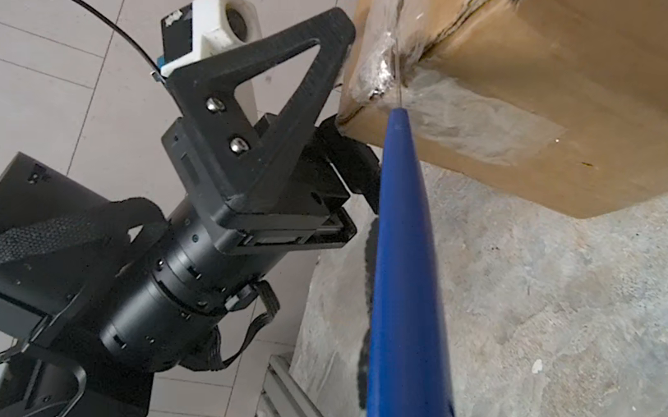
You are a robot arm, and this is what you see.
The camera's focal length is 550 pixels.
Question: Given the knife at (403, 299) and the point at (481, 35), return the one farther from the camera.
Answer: the point at (481, 35)

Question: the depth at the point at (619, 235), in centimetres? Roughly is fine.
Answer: 28 cm

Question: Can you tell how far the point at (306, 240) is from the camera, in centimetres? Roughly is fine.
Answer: 29 cm

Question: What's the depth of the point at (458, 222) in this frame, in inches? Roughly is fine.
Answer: 17 in

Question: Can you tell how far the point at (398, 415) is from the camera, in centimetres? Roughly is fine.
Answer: 8 cm

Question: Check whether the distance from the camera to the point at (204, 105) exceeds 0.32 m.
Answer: nope

